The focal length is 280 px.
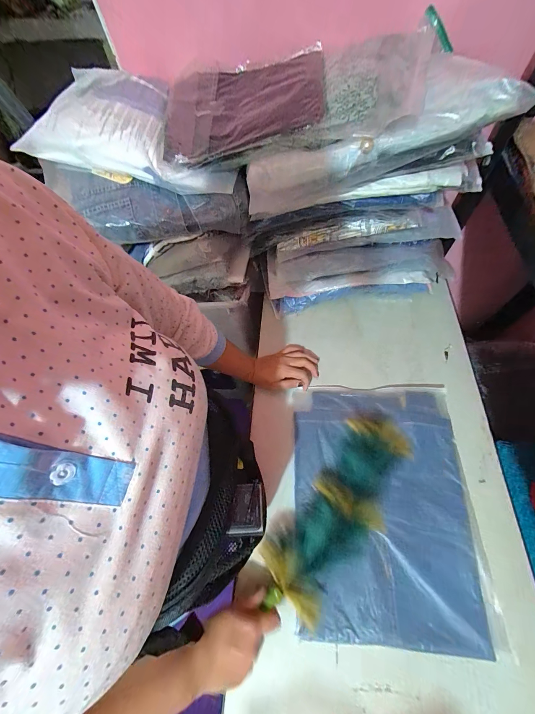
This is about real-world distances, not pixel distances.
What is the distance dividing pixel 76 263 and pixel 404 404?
538 millimetres

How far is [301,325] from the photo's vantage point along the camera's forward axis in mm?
654

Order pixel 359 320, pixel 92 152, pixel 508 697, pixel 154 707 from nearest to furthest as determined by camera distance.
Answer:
pixel 154 707, pixel 508 697, pixel 92 152, pixel 359 320

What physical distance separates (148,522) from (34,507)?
0.235 ft

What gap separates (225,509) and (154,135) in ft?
1.999

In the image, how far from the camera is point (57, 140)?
48.6 centimetres

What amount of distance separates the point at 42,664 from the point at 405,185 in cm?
66.4

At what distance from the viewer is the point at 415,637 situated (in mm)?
386

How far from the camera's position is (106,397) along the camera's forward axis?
0.193 metres

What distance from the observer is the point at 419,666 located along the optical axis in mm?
388

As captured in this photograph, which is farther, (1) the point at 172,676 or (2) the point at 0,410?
(1) the point at 172,676

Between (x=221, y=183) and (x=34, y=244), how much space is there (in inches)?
16.06

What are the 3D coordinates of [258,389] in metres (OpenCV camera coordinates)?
(-0.019, 0.066, 0.572)

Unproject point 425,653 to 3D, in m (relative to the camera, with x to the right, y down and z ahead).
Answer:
(0.219, 0.411, 0.391)

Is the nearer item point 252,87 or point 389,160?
point 389,160

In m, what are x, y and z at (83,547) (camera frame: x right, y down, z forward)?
(-0.110, 0.113, 0.168)

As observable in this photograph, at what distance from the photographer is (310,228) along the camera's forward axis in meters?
0.577

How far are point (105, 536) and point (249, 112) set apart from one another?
624 mm

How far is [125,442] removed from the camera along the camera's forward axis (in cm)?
19.8

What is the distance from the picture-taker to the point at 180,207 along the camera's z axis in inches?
21.01

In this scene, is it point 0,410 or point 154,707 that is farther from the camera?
point 154,707

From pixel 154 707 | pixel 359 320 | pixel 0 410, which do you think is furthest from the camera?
pixel 359 320

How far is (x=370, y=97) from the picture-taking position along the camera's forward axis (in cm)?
39.8
